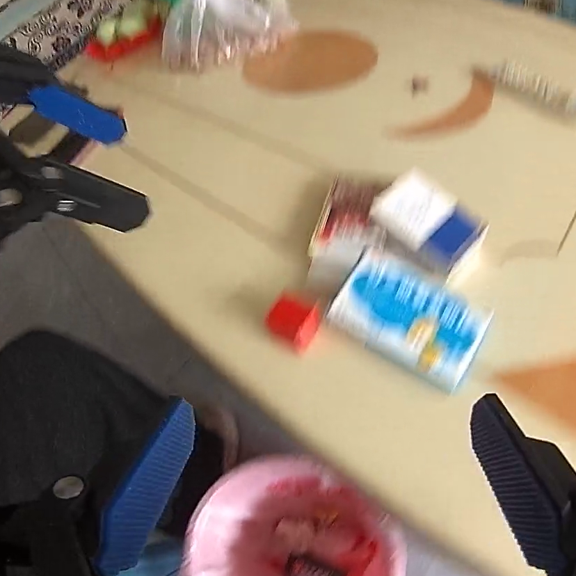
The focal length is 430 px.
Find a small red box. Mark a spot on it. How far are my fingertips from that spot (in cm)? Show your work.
Where the fingertips would meet: at (334, 405), depth ≈ 12.9 cm
Small red box: at (293, 318), depth ≈ 31.6 cm
Ahead = object depth - fingertip depth = 31.6 - 12.9 = 18.7 cm
Right of the fingertips ≈ -2.9 cm
Down from the fingertips ≈ -1.4 cm
Total distance = sqrt(ahead^2 + right^2 + down^2) = sqrt(18.7^2 + (-2.9)^2 + (-1.4)^2) = 19.0 cm
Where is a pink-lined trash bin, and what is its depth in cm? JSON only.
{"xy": [295, 563], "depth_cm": 59.0}
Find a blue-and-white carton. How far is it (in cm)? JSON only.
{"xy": [410, 323], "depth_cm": 30.6}
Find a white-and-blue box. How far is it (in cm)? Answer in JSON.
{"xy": [430, 219], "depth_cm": 34.3}
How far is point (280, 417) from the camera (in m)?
0.31
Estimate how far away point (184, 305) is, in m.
0.37
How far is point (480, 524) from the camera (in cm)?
24.8
